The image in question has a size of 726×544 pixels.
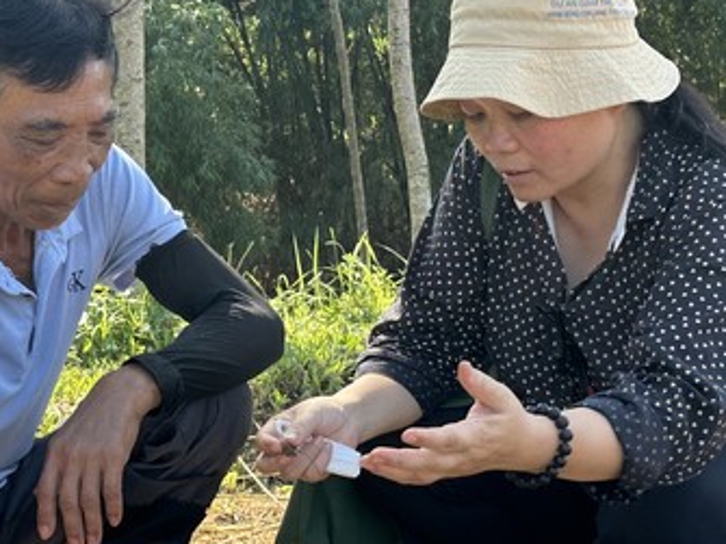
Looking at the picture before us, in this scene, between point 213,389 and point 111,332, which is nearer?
point 213,389

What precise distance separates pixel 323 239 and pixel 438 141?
173 cm

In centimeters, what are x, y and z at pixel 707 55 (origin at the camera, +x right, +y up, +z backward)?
(383, 241, -1735)

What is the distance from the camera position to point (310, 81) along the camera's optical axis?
687 inches

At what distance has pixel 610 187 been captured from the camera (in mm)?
2111

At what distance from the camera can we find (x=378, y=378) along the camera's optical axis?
2.29m

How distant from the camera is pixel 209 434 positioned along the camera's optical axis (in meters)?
2.32

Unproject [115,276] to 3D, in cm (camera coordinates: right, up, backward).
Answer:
(-40, -1, -248)

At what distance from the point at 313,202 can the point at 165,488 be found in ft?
50.4

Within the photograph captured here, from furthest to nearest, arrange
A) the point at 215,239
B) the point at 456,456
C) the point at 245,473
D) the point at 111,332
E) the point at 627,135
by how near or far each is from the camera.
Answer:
the point at 215,239 > the point at 111,332 > the point at 245,473 > the point at 627,135 > the point at 456,456

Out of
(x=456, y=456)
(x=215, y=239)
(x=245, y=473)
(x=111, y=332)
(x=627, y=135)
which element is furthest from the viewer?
(x=215, y=239)

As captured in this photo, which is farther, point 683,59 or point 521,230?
point 683,59

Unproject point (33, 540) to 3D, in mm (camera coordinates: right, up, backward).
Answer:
(-490, -399, -2269)

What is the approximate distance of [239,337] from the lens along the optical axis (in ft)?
7.59

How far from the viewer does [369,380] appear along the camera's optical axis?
2.29m

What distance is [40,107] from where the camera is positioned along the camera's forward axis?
6.71 ft

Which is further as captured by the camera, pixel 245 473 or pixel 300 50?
pixel 300 50

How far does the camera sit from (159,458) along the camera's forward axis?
2.27 meters

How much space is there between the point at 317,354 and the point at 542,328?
1.95 m

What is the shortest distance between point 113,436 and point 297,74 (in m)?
15.4

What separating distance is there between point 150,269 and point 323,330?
198 cm

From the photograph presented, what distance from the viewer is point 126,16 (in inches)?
214

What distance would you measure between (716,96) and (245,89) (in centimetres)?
555
